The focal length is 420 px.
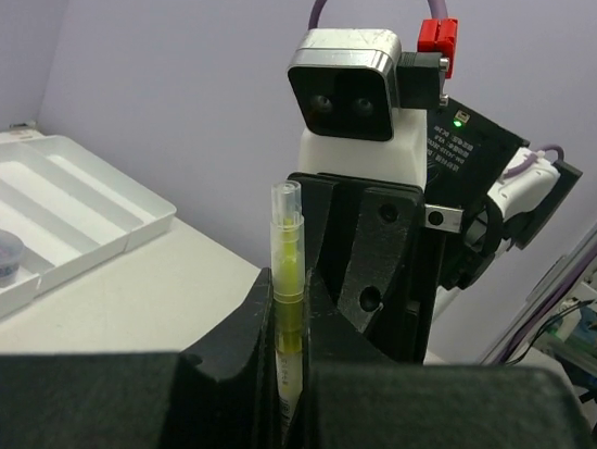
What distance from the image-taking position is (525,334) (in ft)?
2.392

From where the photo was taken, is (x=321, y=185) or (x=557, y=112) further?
(x=557, y=112)

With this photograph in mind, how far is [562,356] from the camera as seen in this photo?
1.135m

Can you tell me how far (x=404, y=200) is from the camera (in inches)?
6.05

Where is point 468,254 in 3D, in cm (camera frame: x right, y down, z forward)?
(11.7, 2.1, 28.7)

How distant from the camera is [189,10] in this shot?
29.86 inches

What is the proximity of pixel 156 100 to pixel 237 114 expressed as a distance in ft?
0.549

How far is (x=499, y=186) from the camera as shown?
1.239ft

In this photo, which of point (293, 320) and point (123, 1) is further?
point (123, 1)

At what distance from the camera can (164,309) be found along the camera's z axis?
1.966 feet

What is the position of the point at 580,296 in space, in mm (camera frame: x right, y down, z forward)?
(487, 124, 707)

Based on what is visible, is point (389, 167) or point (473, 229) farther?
point (473, 229)

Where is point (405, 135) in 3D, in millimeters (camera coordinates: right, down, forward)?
(44, -37, 175)

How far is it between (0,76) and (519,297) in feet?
3.314

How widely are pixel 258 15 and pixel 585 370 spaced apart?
4.092 feet

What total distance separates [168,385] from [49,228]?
682 mm

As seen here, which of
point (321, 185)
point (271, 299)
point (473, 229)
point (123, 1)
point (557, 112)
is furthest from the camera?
point (123, 1)

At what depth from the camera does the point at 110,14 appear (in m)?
0.802

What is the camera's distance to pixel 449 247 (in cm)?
28.4

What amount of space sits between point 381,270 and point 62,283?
1.718ft

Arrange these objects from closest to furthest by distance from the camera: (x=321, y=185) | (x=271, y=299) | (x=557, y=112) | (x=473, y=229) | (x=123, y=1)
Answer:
(x=271, y=299) < (x=321, y=185) < (x=473, y=229) < (x=557, y=112) < (x=123, y=1)

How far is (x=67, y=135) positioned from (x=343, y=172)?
2.925ft

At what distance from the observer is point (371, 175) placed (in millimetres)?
183
